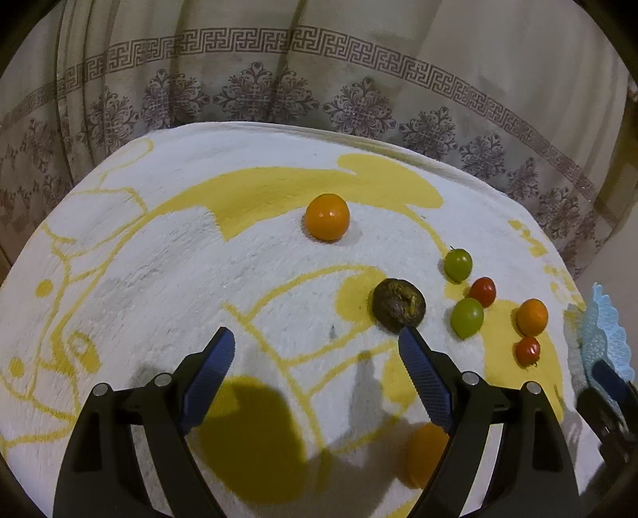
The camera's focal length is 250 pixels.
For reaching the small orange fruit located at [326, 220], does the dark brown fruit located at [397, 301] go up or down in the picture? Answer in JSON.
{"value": "up"}
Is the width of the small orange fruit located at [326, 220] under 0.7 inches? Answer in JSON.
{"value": false}
